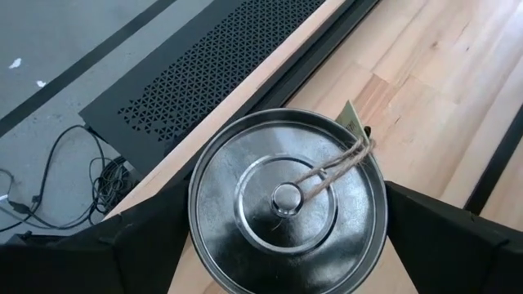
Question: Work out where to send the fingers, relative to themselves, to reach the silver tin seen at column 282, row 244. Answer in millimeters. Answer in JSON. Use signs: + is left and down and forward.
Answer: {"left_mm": 3, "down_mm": 9, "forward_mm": -20}

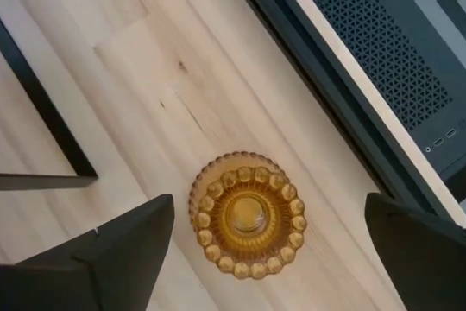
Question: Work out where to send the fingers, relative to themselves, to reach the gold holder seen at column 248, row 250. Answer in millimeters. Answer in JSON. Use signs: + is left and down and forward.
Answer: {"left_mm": 9, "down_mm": 38, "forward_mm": 21}

